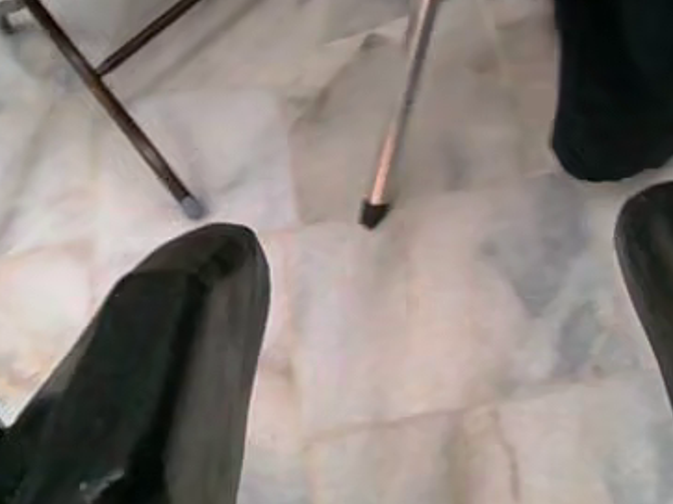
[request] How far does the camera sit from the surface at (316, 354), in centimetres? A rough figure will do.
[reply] Around 89 centimetres
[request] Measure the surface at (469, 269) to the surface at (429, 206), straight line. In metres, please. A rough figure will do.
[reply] Around 0.11 metres
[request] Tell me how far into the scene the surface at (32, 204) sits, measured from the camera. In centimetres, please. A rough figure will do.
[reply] Around 109 centimetres
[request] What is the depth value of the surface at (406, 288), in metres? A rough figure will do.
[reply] Around 0.90 metres
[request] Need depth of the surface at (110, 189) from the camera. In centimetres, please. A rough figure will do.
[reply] Around 106 centimetres
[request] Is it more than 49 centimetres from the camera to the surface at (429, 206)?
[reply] Yes
